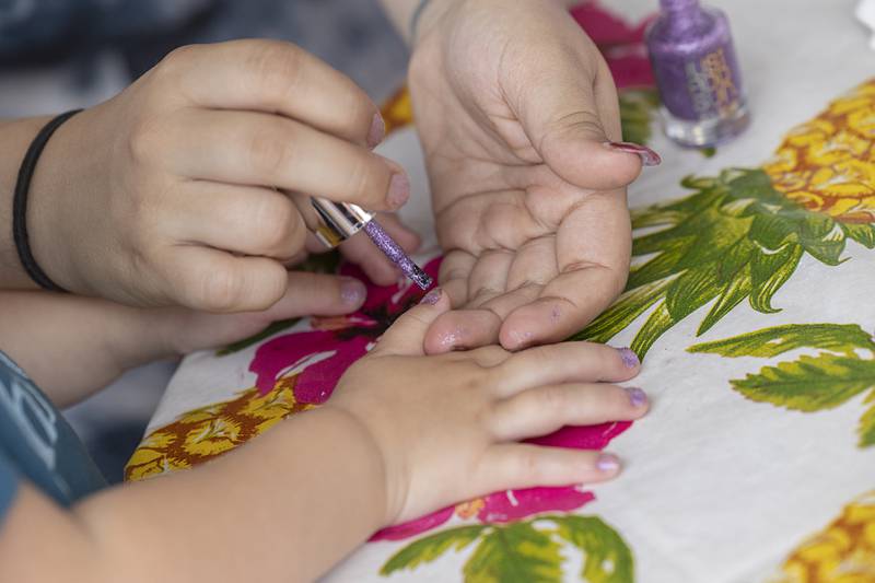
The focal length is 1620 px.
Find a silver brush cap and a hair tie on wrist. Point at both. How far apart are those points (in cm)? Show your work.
Silver brush cap: at (337, 220), depth ~ 54.3 cm
Hair tie on wrist: at (23, 203), depth ~ 61.6 cm
Gap across the image ~ 12.4 cm
Depth gap = 61.6 - 54.3 = 7.3 cm
Distance = sqrt(gap across the image**2 + depth gap**2) = sqrt(12.4**2 + 7.3**2) = 14.4 cm
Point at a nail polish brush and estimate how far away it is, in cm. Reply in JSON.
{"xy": [358, 221], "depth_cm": 54.2}
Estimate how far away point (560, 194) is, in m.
0.577
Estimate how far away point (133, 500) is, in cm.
46.8
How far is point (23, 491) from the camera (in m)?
0.456
